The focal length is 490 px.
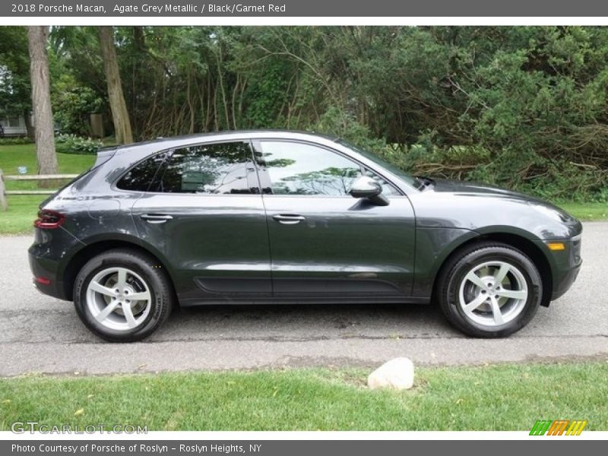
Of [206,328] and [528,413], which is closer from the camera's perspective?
[528,413]

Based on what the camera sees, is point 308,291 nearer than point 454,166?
Yes

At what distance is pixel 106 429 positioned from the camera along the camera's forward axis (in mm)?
2766

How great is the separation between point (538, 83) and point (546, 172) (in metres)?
2.32

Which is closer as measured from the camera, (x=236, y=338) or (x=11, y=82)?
(x=236, y=338)

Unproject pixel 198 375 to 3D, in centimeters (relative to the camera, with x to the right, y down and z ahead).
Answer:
(-71, 100, 334)

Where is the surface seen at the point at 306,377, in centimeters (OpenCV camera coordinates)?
(2, 99, 326)

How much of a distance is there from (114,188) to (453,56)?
9.21 meters

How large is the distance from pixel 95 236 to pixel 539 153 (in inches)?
393

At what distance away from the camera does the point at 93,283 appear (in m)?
3.98

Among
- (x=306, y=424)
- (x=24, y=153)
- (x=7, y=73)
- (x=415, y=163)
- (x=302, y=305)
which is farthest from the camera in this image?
(x=7, y=73)

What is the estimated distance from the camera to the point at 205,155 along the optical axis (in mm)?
4078

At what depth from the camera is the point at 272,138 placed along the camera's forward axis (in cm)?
410

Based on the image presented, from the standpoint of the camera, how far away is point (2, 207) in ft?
33.5

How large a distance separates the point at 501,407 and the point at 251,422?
56.9 inches

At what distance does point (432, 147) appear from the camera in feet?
39.5

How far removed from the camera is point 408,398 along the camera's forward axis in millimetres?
2984

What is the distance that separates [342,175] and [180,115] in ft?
68.6

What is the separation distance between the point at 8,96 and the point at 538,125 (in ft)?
104

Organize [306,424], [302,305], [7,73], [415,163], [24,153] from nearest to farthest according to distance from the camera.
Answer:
1. [306,424]
2. [302,305]
3. [415,163]
4. [24,153]
5. [7,73]

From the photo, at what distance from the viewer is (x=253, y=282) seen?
398cm

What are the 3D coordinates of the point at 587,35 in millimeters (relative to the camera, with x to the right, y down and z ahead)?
(5261, -3580, 9148)

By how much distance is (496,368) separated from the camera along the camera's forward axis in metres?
3.42
